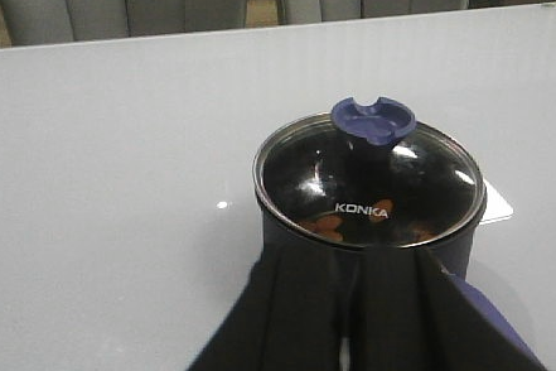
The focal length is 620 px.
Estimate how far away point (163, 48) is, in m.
0.890
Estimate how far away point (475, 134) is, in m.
0.711
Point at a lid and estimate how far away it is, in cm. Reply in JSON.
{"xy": [356, 176], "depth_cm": 43.5}
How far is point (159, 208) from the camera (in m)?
0.562
